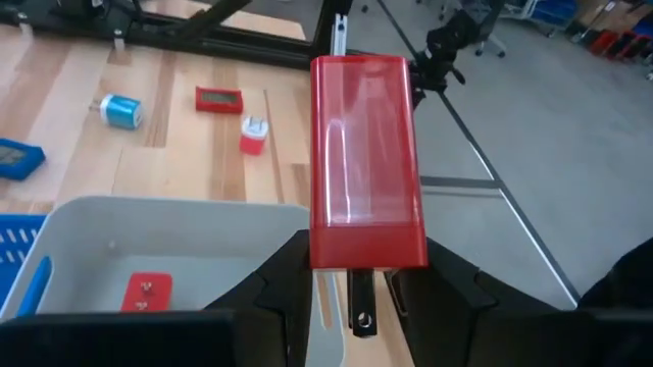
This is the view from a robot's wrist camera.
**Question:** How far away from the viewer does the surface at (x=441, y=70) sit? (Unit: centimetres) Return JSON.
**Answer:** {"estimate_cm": 66.5}

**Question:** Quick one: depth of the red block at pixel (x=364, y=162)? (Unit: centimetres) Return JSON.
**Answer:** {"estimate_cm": 8.1}

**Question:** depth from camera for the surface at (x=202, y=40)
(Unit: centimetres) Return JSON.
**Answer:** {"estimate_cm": 53.3}

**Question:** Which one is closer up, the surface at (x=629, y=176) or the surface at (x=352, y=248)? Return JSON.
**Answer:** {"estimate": "surface at (x=352, y=248)"}

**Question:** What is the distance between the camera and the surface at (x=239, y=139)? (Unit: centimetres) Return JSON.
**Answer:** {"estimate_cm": 43.6}

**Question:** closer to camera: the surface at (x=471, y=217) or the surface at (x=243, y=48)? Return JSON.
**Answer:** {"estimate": "surface at (x=243, y=48)"}

